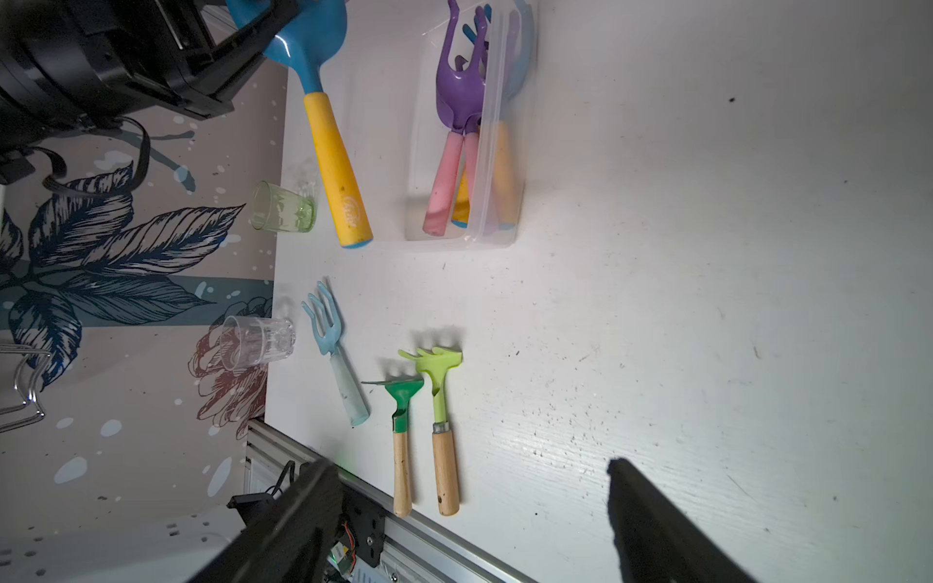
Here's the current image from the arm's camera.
the pink handle at pixel 445,180 up/down offset (gripper frame): Up: 2.8 centimeters.
